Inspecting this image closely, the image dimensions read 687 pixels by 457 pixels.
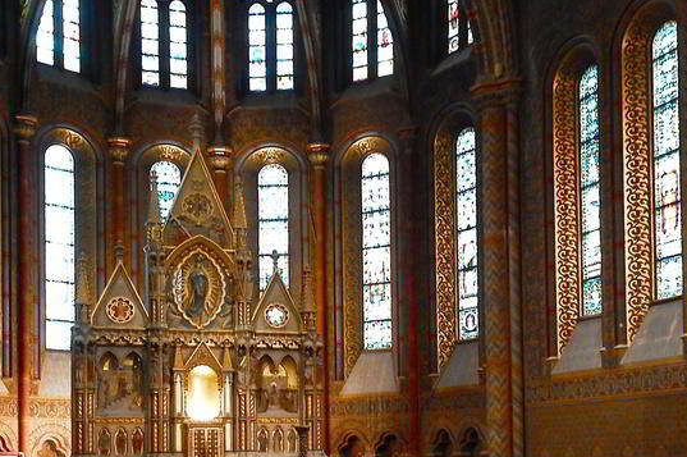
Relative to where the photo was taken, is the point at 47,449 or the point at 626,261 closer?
the point at 626,261

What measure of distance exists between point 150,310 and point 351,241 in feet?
24.3

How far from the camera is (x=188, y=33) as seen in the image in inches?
1302

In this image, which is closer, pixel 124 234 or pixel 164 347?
pixel 164 347

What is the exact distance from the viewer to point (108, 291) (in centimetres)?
2526

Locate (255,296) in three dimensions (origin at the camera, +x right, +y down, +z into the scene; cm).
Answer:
(-178, 136, 2771)

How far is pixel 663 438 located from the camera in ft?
70.4

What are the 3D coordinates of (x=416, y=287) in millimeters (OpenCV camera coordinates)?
(1583, 1278, 29954)

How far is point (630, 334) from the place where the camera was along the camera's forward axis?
22916 millimetres

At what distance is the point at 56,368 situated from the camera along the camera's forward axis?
1167 inches

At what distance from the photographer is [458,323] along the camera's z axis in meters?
29.0

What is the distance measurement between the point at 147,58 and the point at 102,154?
274 cm

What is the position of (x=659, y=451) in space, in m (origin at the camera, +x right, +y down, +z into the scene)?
(4.94, 3.48, 21.55)

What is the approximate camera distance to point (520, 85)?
86.6 ft

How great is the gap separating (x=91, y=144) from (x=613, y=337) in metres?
13.6

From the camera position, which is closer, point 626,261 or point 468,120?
point 626,261

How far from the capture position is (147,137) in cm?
3200

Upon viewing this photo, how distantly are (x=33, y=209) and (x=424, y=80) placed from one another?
354 inches

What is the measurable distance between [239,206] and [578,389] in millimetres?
7225

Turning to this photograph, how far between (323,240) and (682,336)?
1209 cm

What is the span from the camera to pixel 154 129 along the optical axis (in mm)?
32098
